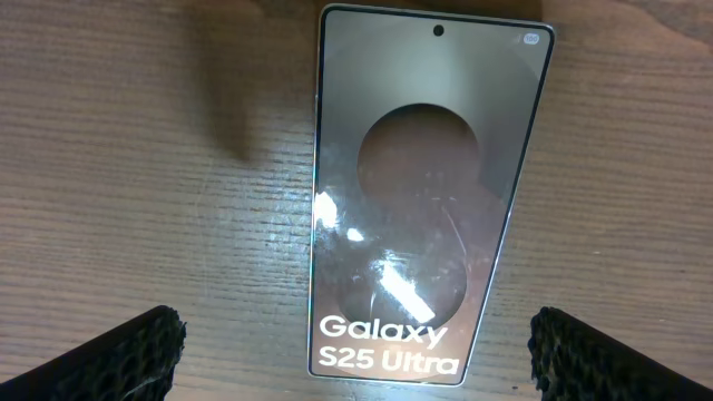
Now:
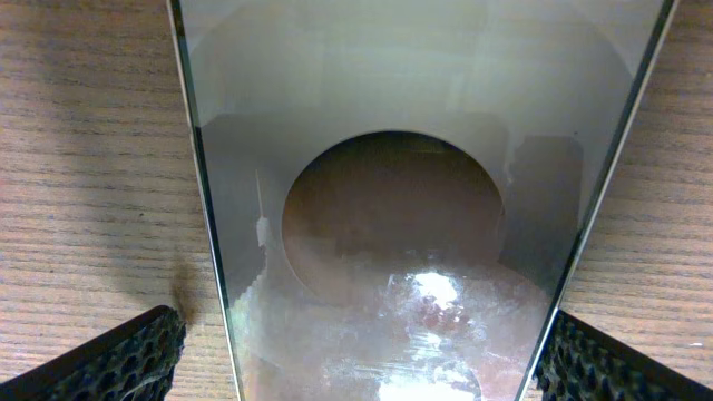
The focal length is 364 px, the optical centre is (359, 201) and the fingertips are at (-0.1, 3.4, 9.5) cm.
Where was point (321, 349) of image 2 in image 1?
[370, 243]
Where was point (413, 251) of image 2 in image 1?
[429, 174]
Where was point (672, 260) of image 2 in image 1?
[575, 192]
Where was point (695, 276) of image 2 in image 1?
[590, 204]
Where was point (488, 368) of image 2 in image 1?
[471, 257]
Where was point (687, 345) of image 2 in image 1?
[591, 253]
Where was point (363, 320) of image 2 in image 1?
[397, 223]
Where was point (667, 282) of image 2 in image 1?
[575, 208]
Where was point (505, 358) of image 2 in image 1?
[481, 249]
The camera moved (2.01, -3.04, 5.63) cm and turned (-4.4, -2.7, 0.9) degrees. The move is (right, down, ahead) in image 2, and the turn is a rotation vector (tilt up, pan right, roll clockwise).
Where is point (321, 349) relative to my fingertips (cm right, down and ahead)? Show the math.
Match in image 1: (370, 243)
Lens distortion: small
With the camera's turn undone = (370, 243) rotated by (4.4, 2.7, -0.9) degrees = (388, 215)
Shift in y = 215 − 349 = -134 px
Pixels from centre = 215 − 201 = 14 px
Depth = (focal length × move down − pixels from centre × move ahead) ÷ shift = (364 × (-3.04) − 14 × 5.63) ÷ (-134) = (-1106.56 − 78.82) ÷ (-134) = -1185.38 ÷ (-134) = 8.8 cm
Right of the camera = (x − centre x) × depth ÷ focal length = (321 − 359) × 8.8 ÷ 364 = -0.9 cm
Down from the camera = (y − centre y) × depth ÷ focal length = (349 − 201) × 8.8 ÷ 364 = 3.6 cm
From the fingertips = (right, down, depth) − fingertips = (-0.9, 3.6, 8.8) − (-0.1, 3.4, 9.5) = (-0.8, 0.2, -0.7) cm
Would closing now pinch that exact spot? yes
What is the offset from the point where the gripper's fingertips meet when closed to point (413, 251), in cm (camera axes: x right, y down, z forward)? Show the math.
Match in image 1: (429, 174)
Lens distortion: small
With the camera's turn undone = (429, 174) rotated by (4.4, 2.7, -0.9) degrees = (447, 144)
Shift in y = 144 − 251 = -107 px
Pixels from centre = 144 − 201 = -57 px
Depth = (focal length × move down − pixels from centre × move ahead) ÷ shift = (364 × (-3.04) − (-57) × 5.63) ÷ (-107) = (-1106.56 − (-320.91)) ÷ (-107) = -785.65 ÷ (-107) = 7.3 cm
Right of the camera = (x − centre x) × depth ÷ focal length = (413 − 359) × 7.3 ÷ 364 = 1.1 cm
Down from the camera = (y − centre y) × depth ÷ focal length = (251 − 201) × 7.3 ÷ 364 = 1.0 cm
From the fingertips = (right, down, depth) − fingertips = (1.1, 1.0, 7.3) − (-0.1, 3.4, 9.5) = (1.2, -2.4, -2.2) cm
Would closing now pinch that exact spot? no
